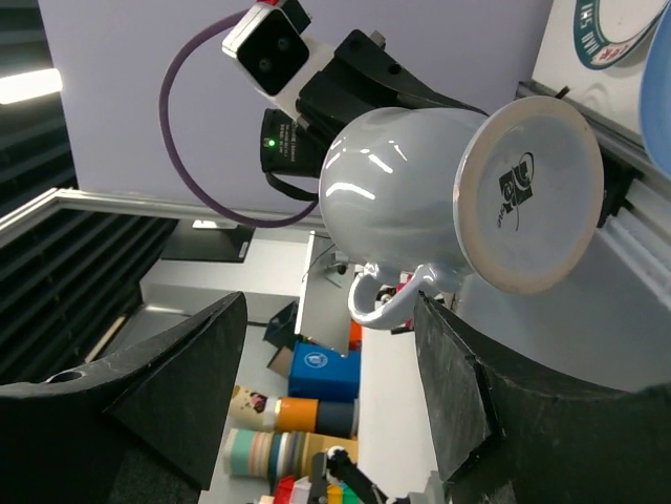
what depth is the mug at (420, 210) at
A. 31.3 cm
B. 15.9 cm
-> B.
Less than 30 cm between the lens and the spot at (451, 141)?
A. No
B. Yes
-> B.
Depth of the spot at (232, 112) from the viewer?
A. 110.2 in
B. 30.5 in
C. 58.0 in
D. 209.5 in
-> B.
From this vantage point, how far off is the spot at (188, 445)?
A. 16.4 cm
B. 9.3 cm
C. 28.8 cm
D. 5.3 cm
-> B.
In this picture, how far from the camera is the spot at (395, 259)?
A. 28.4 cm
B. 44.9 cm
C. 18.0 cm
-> C.
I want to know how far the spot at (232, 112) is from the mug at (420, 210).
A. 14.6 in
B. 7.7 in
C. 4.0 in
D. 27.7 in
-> D.
